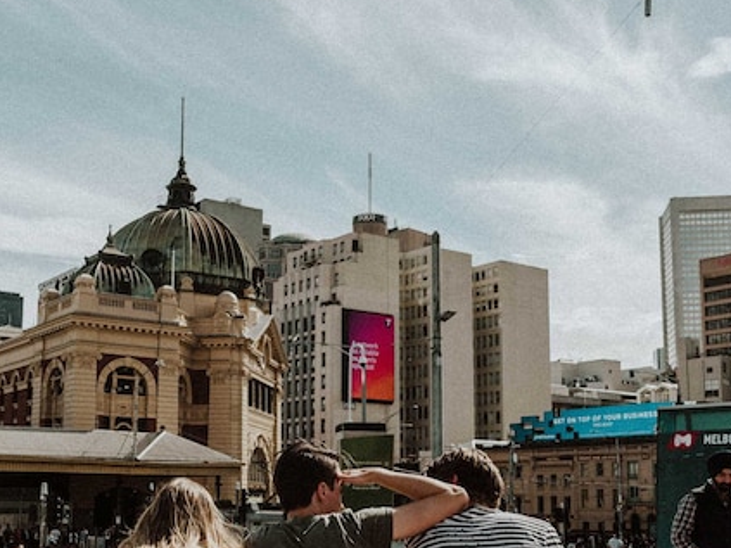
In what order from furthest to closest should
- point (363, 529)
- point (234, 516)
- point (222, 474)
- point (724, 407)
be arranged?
point (222, 474) > point (234, 516) > point (724, 407) > point (363, 529)

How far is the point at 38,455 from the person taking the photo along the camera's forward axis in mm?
52222

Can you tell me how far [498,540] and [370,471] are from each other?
2.26 ft

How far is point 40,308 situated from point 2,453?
25.2 m

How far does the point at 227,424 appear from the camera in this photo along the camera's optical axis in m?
71.7

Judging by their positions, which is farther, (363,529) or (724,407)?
(724,407)

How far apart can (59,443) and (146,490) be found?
5822mm

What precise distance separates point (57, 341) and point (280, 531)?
6893 centimetres

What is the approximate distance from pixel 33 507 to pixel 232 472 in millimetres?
14163

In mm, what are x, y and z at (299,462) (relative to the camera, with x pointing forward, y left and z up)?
(4498, 296, -848)

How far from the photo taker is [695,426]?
2403cm

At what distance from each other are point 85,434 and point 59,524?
577 cm

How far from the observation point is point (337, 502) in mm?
4555

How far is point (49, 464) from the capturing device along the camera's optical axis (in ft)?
171

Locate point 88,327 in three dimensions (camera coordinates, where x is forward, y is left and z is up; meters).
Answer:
(67.52, 18.62, -3.64)

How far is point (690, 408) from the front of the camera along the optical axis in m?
24.3

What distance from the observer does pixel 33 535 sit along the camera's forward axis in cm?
5291

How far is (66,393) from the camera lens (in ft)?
220

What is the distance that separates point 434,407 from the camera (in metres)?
24.8

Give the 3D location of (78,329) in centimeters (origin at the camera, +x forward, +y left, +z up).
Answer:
(6748, 1932, -376)

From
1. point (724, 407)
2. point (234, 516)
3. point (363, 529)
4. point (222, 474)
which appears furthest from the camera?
point (222, 474)

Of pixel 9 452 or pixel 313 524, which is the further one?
pixel 9 452

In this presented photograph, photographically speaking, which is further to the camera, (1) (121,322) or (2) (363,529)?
(1) (121,322)
